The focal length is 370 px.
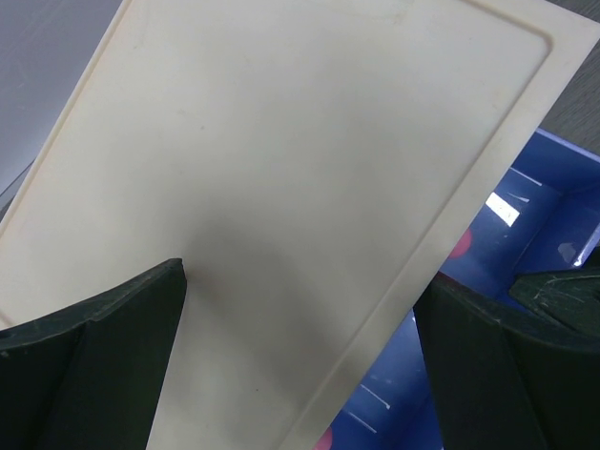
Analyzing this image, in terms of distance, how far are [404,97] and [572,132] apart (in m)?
0.282

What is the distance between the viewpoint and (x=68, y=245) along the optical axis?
0.538ft

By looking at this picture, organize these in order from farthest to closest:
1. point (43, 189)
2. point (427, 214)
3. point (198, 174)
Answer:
point (43, 189), point (198, 174), point (427, 214)

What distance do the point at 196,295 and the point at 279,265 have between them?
36 millimetres

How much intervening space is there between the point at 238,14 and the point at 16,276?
0.154m

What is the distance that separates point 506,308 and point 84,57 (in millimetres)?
502

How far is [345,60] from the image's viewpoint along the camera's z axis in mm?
134

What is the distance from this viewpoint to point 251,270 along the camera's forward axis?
0.142 meters

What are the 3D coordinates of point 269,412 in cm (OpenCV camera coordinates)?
(-1.1, 6.9, 13.7)

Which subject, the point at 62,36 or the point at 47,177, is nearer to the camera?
the point at 47,177

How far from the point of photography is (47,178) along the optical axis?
169mm

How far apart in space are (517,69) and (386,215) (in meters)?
0.061

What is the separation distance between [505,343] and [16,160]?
1.895 ft

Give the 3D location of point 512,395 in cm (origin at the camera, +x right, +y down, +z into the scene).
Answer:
(4.4, 3.5, 7.6)

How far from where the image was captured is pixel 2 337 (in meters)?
0.072

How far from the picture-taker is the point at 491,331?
0.085m

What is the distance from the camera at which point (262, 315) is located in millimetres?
140

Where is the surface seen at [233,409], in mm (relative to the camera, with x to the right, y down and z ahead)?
(-25, 70, 140)

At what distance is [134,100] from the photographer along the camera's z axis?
0.519 ft

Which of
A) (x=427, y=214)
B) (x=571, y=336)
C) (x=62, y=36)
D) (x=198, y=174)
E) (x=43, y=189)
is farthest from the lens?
(x=62, y=36)

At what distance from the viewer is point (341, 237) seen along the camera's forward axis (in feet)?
0.435

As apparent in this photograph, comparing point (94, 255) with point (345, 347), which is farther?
point (94, 255)
